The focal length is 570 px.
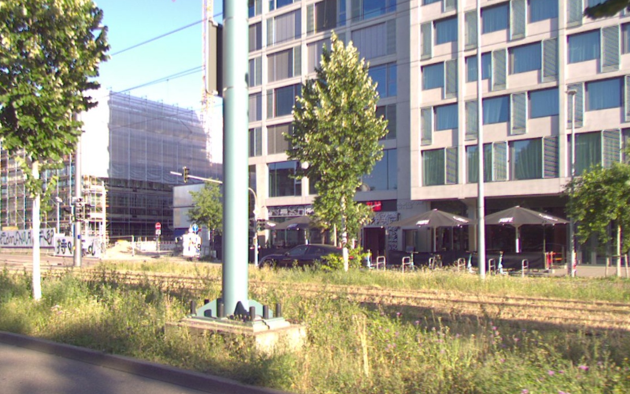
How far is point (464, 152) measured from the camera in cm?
3865

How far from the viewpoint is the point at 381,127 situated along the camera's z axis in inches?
746

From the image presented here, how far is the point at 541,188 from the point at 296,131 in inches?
788

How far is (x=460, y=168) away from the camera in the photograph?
3850 cm

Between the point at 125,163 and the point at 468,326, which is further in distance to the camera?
the point at 125,163

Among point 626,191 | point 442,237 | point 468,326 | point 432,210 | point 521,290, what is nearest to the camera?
point 468,326

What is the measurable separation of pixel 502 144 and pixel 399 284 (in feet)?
77.8

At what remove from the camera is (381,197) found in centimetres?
4359

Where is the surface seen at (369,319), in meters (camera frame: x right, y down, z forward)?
(0.75, 1.67, 8.09)

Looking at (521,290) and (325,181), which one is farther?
(325,181)

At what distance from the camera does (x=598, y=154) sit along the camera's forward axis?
34854 mm

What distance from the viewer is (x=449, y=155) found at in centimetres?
3928

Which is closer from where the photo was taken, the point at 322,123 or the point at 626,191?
the point at 322,123

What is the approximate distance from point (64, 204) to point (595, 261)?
63.5 meters

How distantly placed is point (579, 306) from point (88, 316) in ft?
30.4

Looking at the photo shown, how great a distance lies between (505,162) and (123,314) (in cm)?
3218

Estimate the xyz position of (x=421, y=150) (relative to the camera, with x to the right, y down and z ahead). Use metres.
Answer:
(7.01, -3.04, 40.11)

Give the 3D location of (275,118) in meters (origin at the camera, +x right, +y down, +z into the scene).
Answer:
(-3.51, -6.61, 49.94)

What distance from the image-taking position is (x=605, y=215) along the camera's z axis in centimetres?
2748

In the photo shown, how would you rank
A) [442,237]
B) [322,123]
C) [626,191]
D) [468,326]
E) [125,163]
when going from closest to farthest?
[468,326] < [322,123] < [626,191] < [442,237] < [125,163]

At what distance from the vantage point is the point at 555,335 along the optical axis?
7254 mm

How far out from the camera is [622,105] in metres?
34.3

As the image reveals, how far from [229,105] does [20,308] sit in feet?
17.5
